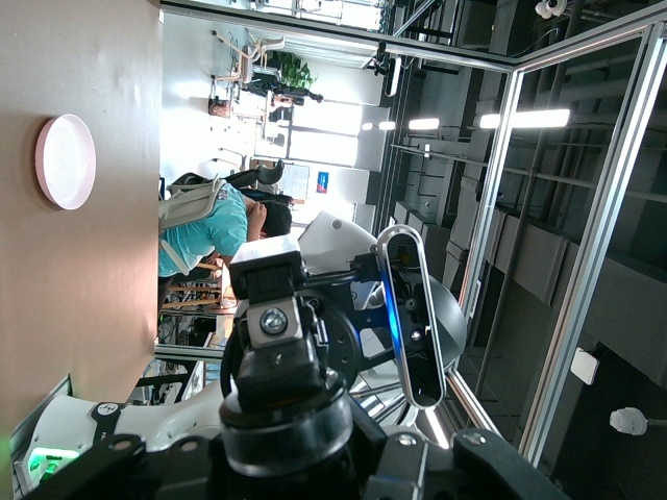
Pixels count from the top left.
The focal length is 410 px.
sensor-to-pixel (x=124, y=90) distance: 104 cm
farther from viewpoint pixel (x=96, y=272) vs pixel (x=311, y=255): Pixel (x=96, y=272)
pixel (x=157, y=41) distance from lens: 124 cm
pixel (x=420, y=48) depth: 129 cm
